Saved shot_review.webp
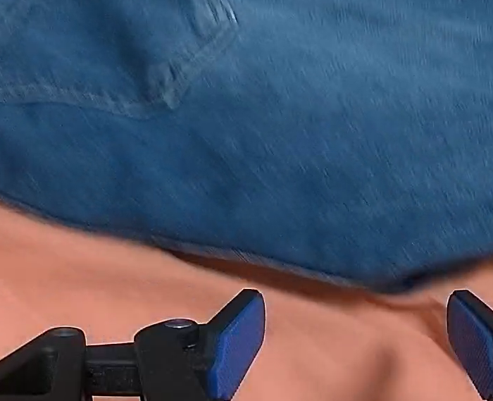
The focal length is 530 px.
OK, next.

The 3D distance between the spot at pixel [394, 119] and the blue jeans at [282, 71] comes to 5.9 cm.
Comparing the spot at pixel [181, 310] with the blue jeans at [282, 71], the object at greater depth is the blue jeans at [282, 71].
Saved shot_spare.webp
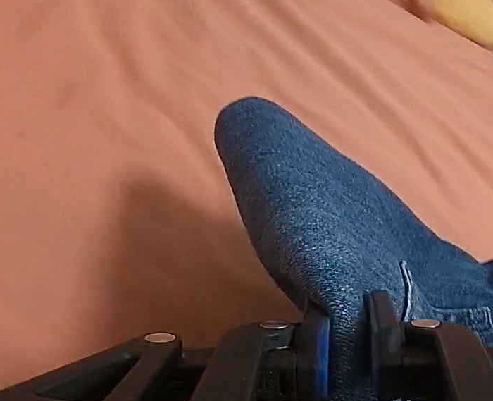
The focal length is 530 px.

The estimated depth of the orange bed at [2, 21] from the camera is 36.2 cm.
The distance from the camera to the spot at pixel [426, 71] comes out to 61.3 cm.
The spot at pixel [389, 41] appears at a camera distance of 61.8 cm.
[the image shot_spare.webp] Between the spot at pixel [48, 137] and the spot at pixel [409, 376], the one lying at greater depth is the spot at pixel [48, 137].
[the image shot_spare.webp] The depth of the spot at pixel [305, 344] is 11.2 cm.
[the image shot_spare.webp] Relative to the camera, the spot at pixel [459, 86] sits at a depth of 63.5 cm.
